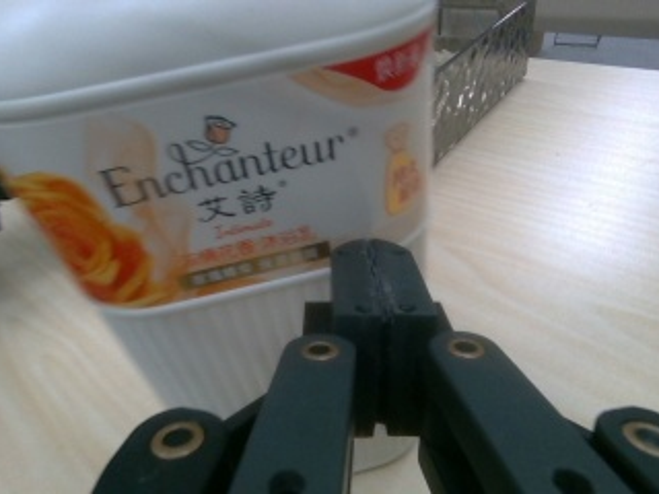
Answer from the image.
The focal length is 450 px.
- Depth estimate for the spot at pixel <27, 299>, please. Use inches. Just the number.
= 11.0
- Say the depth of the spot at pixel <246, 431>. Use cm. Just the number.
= 6.5
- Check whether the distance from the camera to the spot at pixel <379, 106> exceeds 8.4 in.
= no
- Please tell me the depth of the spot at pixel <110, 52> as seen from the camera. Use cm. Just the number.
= 8.6
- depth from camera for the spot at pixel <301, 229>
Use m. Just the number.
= 0.096
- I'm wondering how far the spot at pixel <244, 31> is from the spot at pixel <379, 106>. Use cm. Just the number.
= 3.9
